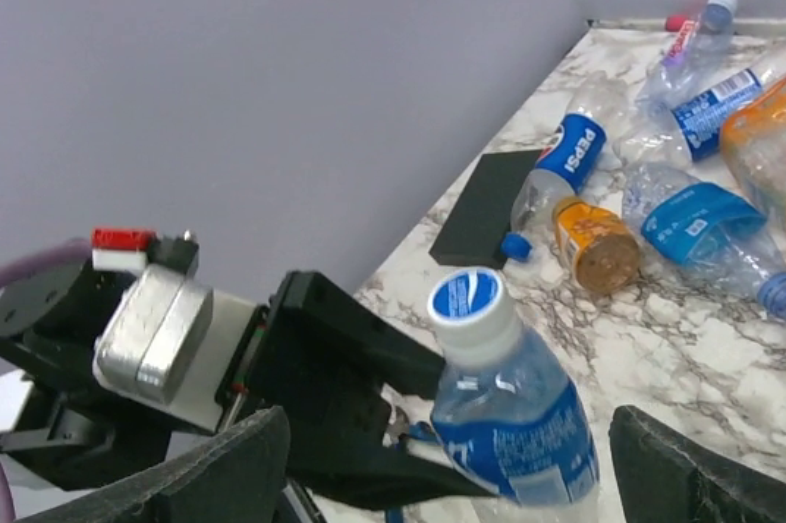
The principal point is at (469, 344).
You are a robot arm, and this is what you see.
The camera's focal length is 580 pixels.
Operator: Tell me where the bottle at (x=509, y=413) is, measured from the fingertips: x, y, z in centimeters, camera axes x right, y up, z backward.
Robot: (2.1, -0.7, -6.8)
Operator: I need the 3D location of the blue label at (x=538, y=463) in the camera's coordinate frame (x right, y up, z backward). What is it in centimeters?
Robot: (2.8, -4.8, -23.1)
